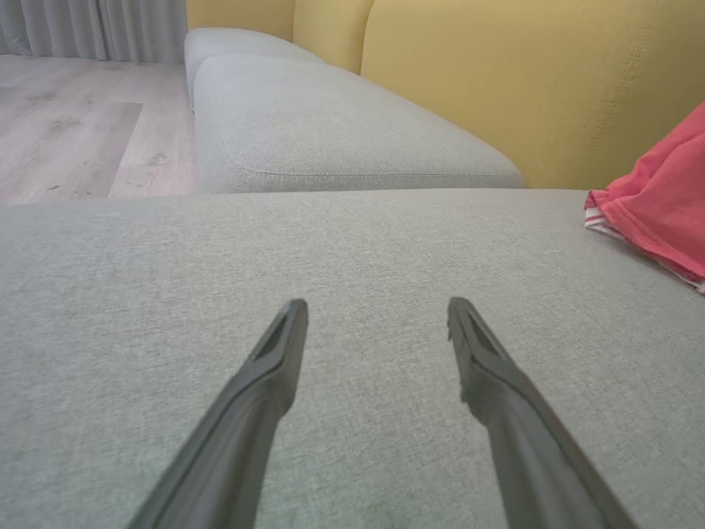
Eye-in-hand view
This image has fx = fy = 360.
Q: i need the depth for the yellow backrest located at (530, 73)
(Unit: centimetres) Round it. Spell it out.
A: Sixty-nine centimetres
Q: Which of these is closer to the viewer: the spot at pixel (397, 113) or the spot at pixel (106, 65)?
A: The spot at pixel (397, 113)
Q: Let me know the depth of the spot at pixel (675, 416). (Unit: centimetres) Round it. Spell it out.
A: Sixteen centimetres
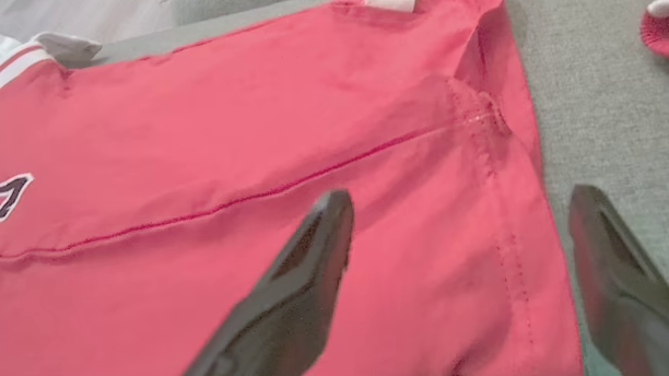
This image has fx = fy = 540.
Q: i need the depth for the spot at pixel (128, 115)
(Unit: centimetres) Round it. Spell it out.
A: Twenty-eight centimetres
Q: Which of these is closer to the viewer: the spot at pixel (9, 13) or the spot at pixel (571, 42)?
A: The spot at pixel (571, 42)
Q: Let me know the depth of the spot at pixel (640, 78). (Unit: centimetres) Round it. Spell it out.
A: Nineteen centimetres
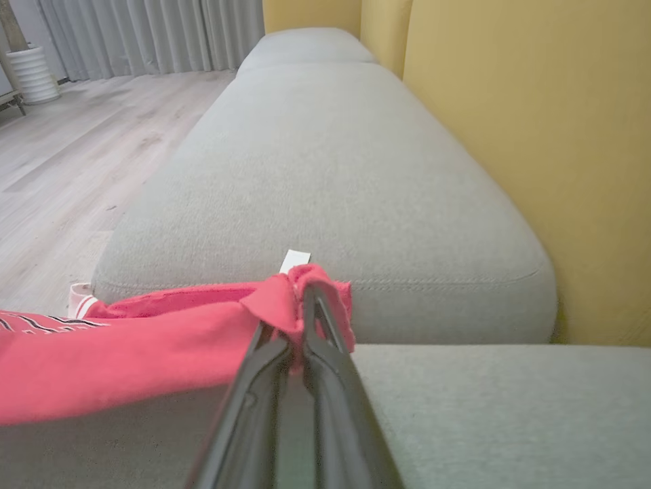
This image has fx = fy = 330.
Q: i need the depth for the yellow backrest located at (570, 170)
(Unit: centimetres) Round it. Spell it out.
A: Forty centimetres
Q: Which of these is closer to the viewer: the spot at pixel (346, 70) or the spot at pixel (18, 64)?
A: The spot at pixel (346, 70)
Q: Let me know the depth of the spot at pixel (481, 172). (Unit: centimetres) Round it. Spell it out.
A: Fifty-two centimetres
